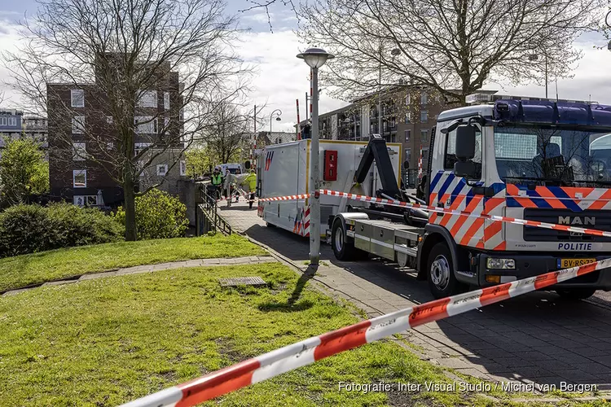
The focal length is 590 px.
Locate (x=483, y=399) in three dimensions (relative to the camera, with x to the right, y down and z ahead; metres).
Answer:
(1.27, 1.39, 4.17)

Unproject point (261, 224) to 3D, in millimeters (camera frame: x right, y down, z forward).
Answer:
(-1414, 674, 19016)

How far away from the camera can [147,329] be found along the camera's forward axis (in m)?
5.95

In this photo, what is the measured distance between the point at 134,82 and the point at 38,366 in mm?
13190

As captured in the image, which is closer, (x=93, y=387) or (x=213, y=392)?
(x=213, y=392)

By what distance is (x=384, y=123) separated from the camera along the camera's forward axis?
76.9m

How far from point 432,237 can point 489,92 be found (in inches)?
82.1

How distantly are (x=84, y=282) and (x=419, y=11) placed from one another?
1107 cm

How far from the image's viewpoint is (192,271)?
9508 millimetres

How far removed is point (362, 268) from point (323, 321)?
4277mm

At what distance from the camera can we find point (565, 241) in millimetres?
6711

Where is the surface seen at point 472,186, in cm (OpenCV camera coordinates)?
(197, -20, 695)

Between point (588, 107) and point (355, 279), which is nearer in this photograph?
point (588, 107)

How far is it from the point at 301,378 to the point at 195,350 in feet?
4.22

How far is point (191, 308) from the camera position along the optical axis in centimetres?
685

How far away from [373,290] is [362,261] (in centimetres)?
290

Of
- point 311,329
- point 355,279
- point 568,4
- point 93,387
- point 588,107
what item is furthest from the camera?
point 568,4

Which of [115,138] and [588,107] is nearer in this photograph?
[588,107]

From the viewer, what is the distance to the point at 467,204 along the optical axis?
7.09 meters

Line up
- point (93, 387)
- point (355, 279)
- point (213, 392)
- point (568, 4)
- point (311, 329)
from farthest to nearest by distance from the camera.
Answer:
point (568, 4) > point (355, 279) > point (311, 329) > point (93, 387) > point (213, 392)

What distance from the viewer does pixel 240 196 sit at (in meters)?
31.7

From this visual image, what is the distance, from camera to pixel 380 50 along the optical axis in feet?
54.2

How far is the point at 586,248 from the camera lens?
6.77m
